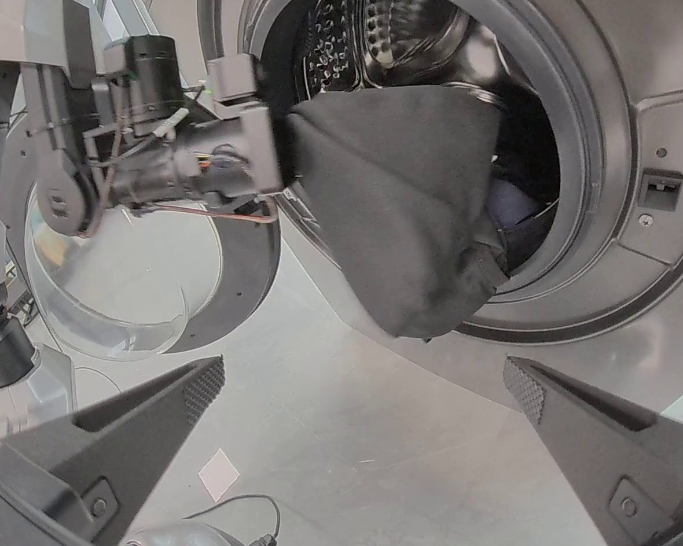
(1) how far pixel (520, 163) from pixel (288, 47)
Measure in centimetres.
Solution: 29cm
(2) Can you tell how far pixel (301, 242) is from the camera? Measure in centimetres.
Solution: 48cm
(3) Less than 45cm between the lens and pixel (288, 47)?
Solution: yep
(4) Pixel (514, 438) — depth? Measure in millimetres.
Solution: 430mm
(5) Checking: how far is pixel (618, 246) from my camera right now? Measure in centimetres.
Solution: 14cm
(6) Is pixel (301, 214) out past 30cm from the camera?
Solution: yep
